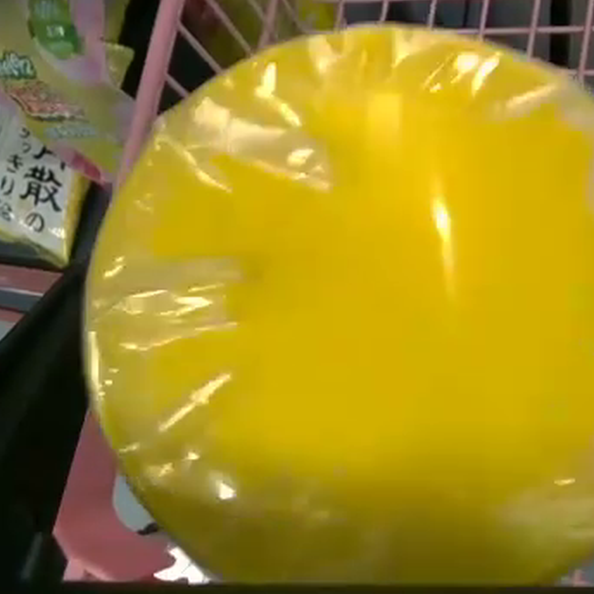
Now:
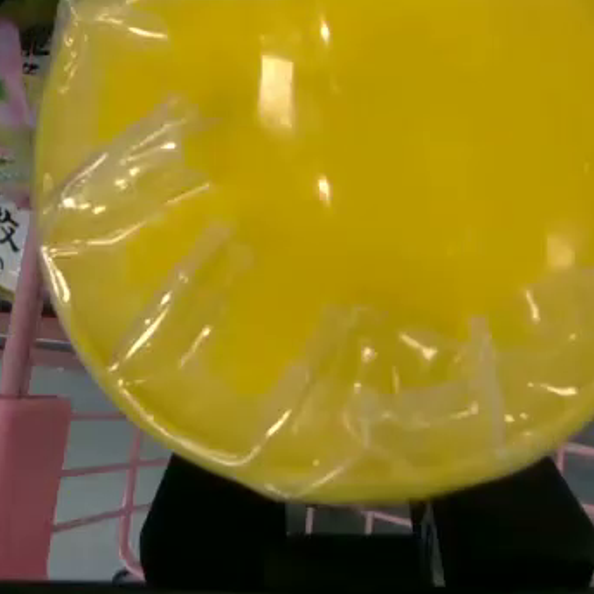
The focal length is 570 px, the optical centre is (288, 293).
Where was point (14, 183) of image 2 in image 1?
[68, 141]
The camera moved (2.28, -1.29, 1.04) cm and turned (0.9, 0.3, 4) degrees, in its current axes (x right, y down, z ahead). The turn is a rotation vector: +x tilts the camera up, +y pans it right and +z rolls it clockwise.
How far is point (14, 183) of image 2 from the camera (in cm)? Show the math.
Match in image 1: (68, 141)
Lens distortion: small
With the camera's turn undone = (68, 141) rotated by (-0.9, -0.3, -4) degrees = (56, 166)
Shift in x = 56 - 14 = 42 px
Pixels from centre = 56 - 288 = -232 px
Depth = (focal length × move right - pixels from centre × move ahead) / shift = (570 × 2.28 - (-232) × 1.04) / 42 = (1299.6 - (-241.28)) / 42 = 1540.88 / 42 = 36.7 cm
